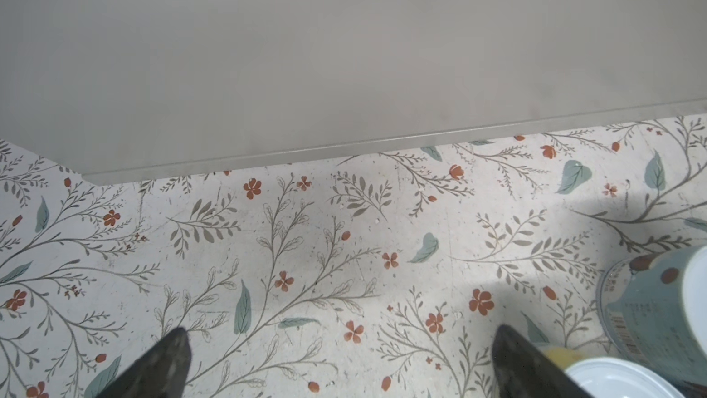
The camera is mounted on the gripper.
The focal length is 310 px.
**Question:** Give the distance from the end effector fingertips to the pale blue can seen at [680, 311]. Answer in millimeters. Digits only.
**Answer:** 182

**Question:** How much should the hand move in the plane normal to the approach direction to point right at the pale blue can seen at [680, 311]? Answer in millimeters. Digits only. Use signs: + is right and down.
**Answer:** (172, 40)

